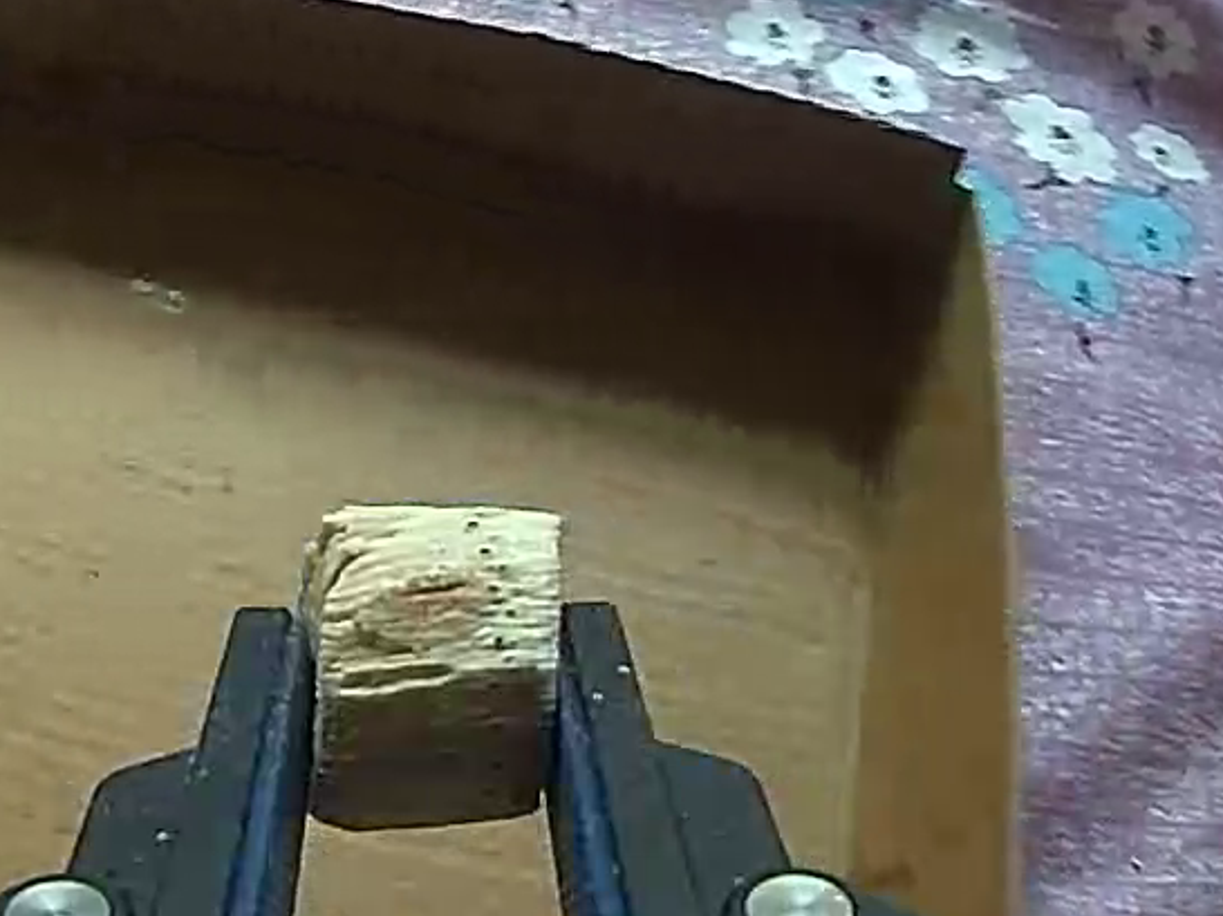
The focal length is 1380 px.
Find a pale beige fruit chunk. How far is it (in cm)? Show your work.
Location: (431, 655)
Edge pixels: (312, 668), (556, 668)
Size in the image = 556 − 312 = 244 px
True size ≈ 2.0 cm
Distance from the camera = focal length × true size / size in the image = 1380 × 2.0 / 244 = 11.3 cm
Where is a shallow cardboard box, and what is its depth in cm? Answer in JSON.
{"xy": [30, 480], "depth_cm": 20.2}
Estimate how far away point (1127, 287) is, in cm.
25.0
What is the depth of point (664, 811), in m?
0.090
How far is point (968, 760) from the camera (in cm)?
16.0
